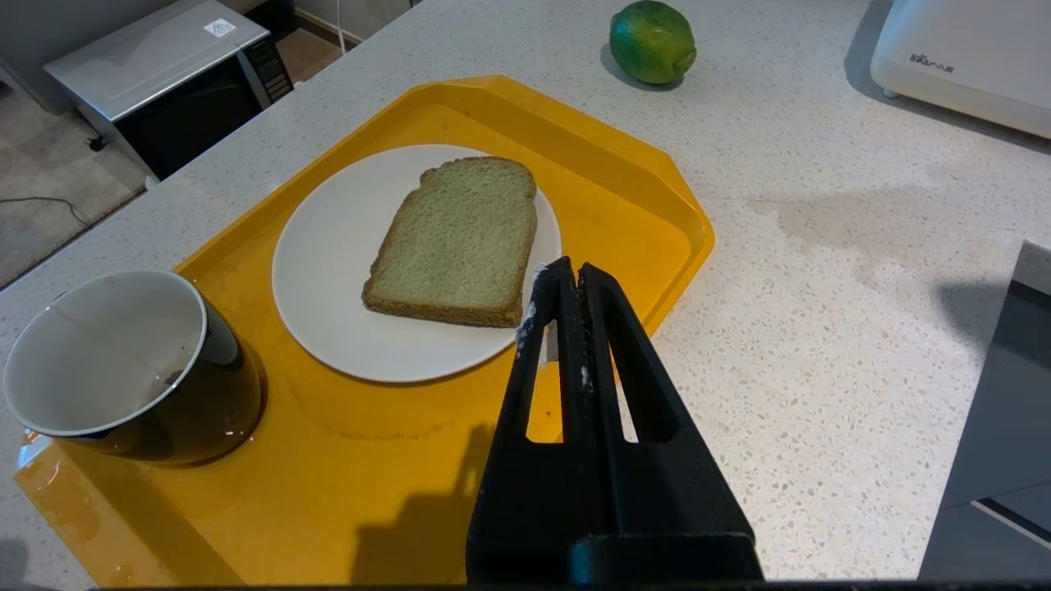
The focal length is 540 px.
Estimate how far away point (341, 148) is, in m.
0.431
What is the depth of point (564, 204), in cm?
42.2
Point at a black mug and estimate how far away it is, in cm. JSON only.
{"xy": [123, 369], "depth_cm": 29.8}
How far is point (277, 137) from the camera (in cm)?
46.3
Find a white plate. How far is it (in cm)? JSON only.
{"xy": [328, 271], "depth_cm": 37.5}
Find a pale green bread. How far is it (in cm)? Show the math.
Pixel: (456, 238)
Endpoints: (390, 226), (531, 250)
Size in pixels = √((531 - 390)² + (250 - 226)²) = 143 px
Actual size ≈ 10.1 cm
Depth = focal length × actual size / size in pixels = 540 × 10.1 / 143 = 38.1 cm
